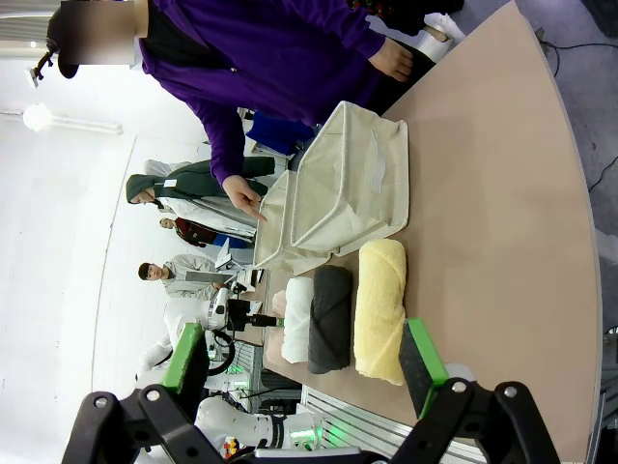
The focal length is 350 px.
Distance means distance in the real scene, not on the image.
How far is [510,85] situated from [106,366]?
18.464ft

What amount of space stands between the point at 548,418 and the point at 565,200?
229 mm

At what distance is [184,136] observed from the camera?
5.933 meters

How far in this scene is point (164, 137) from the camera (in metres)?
5.920

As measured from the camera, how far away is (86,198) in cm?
515.6

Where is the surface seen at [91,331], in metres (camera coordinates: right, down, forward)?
(-3.331, 1.397, 4.479)

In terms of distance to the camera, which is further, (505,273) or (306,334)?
(306,334)

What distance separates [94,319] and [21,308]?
1.268 meters

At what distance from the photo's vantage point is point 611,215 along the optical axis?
0.846m

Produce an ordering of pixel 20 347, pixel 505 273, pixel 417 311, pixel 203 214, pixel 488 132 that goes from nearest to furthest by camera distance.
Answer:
pixel 505 273
pixel 488 132
pixel 417 311
pixel 203 214
pixel 20 347

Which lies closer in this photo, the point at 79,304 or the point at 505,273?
the point at 505,273

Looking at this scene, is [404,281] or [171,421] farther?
[404,281]

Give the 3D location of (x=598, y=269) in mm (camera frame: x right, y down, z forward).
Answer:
(284, 30, 261)

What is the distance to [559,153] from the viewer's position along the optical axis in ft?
1.028

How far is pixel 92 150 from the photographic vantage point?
544.0 cm

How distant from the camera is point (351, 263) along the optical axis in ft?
2.458

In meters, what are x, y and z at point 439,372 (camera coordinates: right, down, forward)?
(0.040, 0.041, 0.097)

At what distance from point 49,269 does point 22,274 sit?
19.87 inches

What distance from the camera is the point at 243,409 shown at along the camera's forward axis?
208.7 cm

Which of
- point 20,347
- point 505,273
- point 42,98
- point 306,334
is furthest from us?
point 42,98

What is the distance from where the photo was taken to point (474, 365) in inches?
15.04

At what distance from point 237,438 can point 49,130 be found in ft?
22.222

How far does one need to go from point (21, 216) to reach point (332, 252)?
6.063 m
